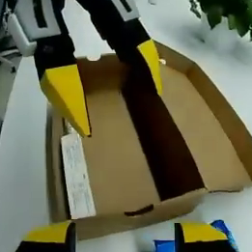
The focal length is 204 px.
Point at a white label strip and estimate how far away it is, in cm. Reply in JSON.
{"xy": [75, 176], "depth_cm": 23.0}
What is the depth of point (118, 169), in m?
0.308
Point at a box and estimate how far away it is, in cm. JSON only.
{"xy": [152, 143], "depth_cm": 31.9}
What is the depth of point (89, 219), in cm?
17.8
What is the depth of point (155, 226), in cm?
25.4
